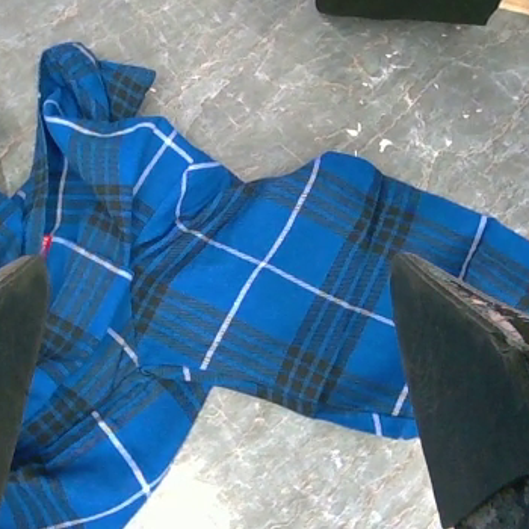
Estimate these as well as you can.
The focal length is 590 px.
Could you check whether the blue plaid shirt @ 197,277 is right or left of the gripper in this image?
left

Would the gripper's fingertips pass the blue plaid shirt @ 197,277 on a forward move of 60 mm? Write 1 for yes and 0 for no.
0

